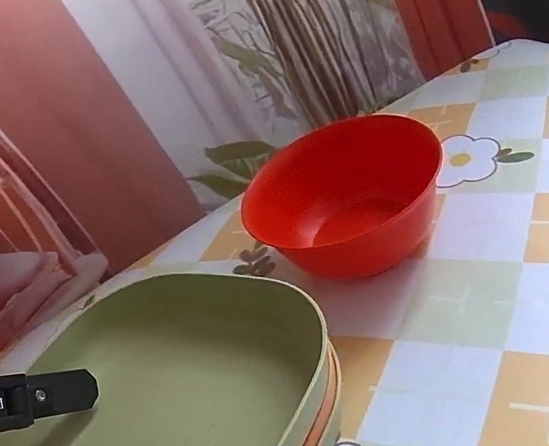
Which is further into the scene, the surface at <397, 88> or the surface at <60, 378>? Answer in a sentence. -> I'd go with the surface at <397, 88>.
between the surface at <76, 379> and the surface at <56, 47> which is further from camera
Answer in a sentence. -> It would be the surface at <56, 47>.
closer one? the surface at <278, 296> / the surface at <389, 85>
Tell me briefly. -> Closer: the surface at <278, 296>
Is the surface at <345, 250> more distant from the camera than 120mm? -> yes
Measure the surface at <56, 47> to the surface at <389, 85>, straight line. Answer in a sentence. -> My estimate is 346mm.
